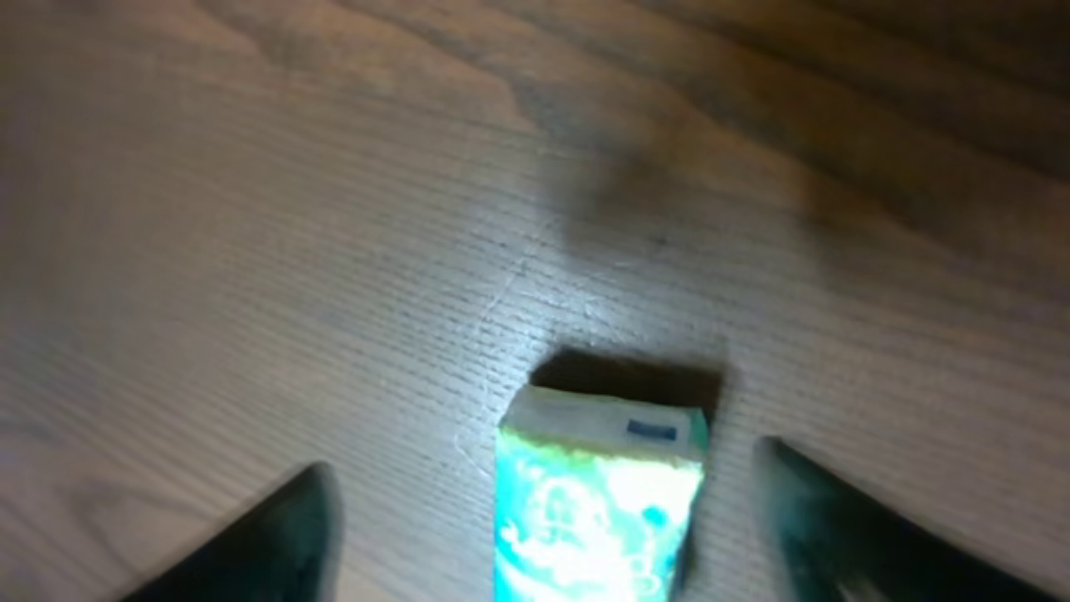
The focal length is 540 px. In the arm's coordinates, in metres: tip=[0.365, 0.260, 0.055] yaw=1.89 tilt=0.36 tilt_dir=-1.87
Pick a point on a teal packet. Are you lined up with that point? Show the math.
Teal packet: pixel (599, 454)
Spot straight below the gripper: (597, 373)
Error right in the image ≈ 0.006 m
Error up in the image ≈ -0.008 m
Image right, in the arm's axes = (cos(yaw), sin(yaw)) = (cos(1.89), sin(1.89)) = (-0.314, 0.949)
Image up, in the arm's axes = (-sin(yaw), cos(yaw)) = (-0.949, -0.314)
Move = error right · image right + error up · image up = 0.006 · (-0.314, 0.949) + (-0.008) · (-0.949, -0.314) = (0.006, 0.008) m
New position = tip + move = (0.365, 0.260) + (0.006, 0.008) = (0.371, 0.268) m
Length of the move = √(0.006² + 0.008²) = 0.010 m
Lined up (within 0.02 m)? 0.010 < 0.02, so yes
